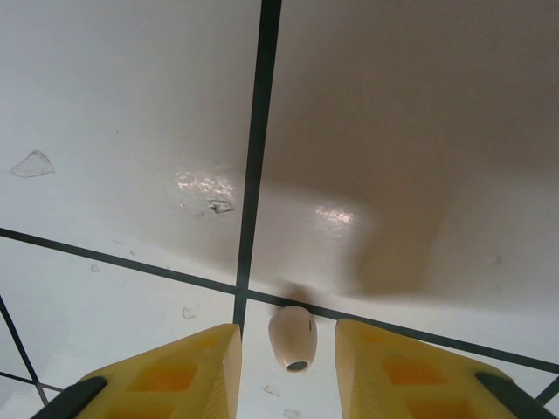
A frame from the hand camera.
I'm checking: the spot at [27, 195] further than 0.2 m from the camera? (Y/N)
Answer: N
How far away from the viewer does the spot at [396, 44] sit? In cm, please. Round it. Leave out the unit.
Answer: 7
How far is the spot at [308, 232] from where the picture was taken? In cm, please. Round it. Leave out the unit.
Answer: 9
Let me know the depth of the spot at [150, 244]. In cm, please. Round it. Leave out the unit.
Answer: 11
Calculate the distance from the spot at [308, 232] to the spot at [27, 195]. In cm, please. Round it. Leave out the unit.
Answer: 9
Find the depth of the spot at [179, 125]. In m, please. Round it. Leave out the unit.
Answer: 0.08
